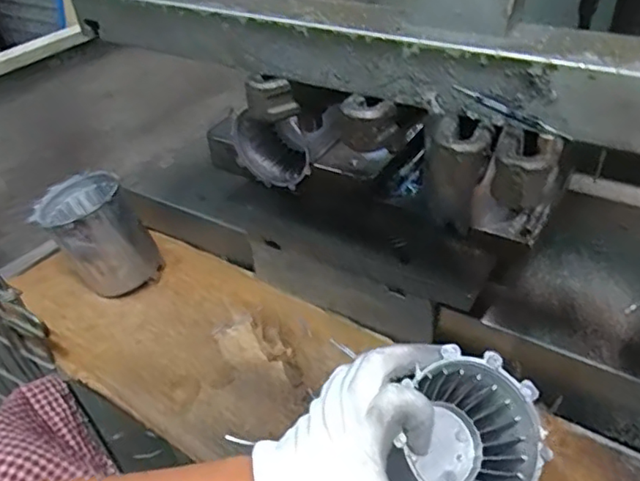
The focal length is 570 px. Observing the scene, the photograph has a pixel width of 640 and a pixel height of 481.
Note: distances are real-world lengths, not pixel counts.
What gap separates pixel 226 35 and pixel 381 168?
22.2 cm

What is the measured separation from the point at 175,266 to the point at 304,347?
0.676 feet

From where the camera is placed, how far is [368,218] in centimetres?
55.7

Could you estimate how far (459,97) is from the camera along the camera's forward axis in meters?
0.320

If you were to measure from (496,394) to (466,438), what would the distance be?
4.5 centimetres

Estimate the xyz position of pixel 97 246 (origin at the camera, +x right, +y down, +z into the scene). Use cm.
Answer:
(-23.7, 0.7, 60.4)

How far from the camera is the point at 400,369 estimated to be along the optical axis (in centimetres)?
35.6

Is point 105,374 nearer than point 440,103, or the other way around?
point 440,103

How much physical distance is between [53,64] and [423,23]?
516mm

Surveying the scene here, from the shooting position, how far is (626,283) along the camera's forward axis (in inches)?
21.38

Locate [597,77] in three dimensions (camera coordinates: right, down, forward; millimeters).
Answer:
(135, -79, 275)

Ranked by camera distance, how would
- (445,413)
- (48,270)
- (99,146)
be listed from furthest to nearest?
(99,146), (48,270), (445,413)

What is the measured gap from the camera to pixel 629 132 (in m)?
0.279

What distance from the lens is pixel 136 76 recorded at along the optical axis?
76.8 centimetres

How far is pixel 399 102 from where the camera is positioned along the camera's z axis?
344mm

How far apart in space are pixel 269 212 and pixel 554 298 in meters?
0.295

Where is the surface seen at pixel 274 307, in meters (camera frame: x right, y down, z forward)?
(-0.050, 0.073, 0.614)

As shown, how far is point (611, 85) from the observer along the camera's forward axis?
0.273 metres

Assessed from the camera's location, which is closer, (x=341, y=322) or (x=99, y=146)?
(x=341, y=322)

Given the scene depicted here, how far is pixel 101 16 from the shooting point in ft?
1.464

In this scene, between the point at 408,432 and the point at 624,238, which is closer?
the point at 408,432

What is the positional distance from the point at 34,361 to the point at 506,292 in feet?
1.610

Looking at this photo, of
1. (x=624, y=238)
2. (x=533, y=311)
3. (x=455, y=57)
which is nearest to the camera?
(x=455, y=57)
